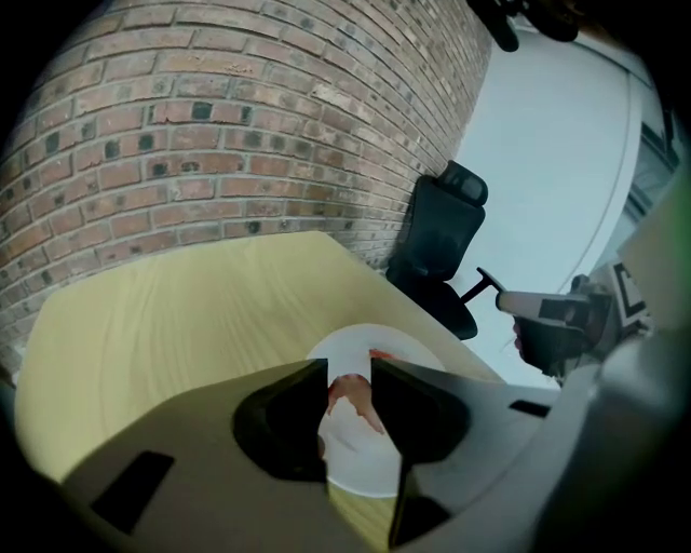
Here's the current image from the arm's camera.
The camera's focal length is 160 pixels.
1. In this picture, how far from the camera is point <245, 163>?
31.5 cm
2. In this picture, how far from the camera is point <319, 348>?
14.1 cm
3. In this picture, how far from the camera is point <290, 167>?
39.3 cm
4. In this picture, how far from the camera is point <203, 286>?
16.4 cm
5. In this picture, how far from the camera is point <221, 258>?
21.3 cm
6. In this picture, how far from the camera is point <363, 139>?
45.8 cm
